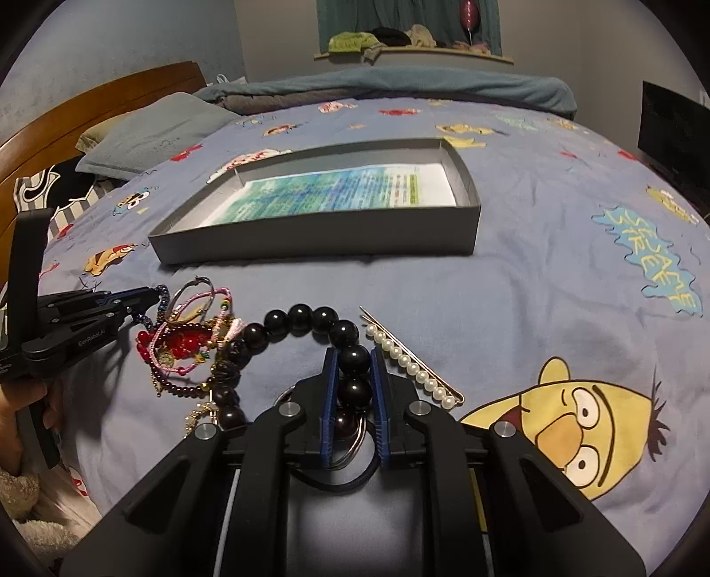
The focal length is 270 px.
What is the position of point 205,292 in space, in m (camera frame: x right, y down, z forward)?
(-0.112, 0.001, 0.188)

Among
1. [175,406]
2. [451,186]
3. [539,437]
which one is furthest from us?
[451,186]

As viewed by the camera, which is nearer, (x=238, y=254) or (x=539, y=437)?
(x=539, y=437)

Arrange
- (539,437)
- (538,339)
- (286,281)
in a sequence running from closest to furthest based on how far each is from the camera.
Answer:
(539,437)
(538,339)
(286,281)

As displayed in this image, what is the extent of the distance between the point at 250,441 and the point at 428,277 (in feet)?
0.420

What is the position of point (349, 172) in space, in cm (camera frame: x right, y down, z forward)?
(-0.2, -14.6, 31.5)

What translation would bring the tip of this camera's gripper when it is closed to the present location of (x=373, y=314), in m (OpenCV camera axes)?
(0.011, -0.024, 0.016)

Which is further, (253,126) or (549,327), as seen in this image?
(253,126)

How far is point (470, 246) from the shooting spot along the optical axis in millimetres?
165

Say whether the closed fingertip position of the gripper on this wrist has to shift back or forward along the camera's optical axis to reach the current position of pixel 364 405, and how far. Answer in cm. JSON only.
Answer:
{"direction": "back", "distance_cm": 2.4}

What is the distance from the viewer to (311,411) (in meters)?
0.079

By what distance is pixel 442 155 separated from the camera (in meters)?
0.283

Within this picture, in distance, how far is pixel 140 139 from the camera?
0.626 m

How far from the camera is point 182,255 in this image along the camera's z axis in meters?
0.218

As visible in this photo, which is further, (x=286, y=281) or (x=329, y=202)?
(x=329, y=202)

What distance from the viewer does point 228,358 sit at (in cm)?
13.7

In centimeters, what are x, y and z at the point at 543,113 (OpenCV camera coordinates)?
(76.6, -70.9, 71.1)

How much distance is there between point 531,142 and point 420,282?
48.2 centimetres

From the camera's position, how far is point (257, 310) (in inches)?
6.55

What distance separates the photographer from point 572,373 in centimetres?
9.7

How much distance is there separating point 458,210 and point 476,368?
92 mm

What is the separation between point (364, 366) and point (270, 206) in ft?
0.758

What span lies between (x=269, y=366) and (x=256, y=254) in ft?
0.324

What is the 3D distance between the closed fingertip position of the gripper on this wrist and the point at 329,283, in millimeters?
60

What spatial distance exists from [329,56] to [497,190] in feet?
7.510

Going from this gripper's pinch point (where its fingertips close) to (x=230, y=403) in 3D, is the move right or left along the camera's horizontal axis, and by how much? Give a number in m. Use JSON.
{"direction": "left", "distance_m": 0.062}

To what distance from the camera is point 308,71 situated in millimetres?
1721
